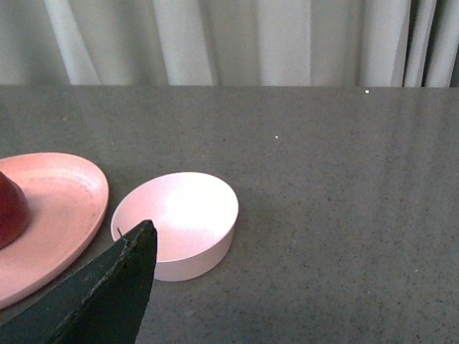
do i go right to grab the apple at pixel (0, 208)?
nope
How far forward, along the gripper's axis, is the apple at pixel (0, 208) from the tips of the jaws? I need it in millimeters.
The remaining forward travel before the fingers are even with the apple at pixel (0, 208) is 222 mm.
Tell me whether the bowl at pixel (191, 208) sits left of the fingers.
yep
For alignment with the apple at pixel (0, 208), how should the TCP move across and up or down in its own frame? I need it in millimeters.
In the tool frame, pointing the fingers straight at the apple at pixel (0, 208) calls for a shift of 289 mm to the left and 177 mm down.
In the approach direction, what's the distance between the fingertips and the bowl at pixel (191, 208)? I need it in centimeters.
Projected onto the approach axis, the distance from the fingertips to the bowl at pixel (191, 208) comes to 26.7 cm.
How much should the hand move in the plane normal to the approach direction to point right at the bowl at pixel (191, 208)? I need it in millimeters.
Aligning the claw with the bowl at pixel (191, 208) in the gripper's own frame takes 115 mm to the left and 212 mm down.
